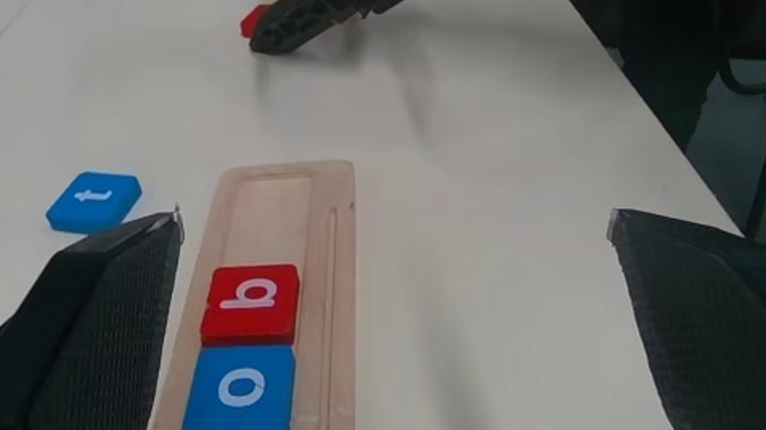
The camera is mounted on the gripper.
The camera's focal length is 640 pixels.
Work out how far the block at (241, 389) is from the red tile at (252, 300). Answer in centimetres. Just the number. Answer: 3.8
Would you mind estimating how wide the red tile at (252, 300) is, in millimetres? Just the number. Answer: 34
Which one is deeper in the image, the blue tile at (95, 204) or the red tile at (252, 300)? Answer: blue tile
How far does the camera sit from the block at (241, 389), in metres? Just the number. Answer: 0.206
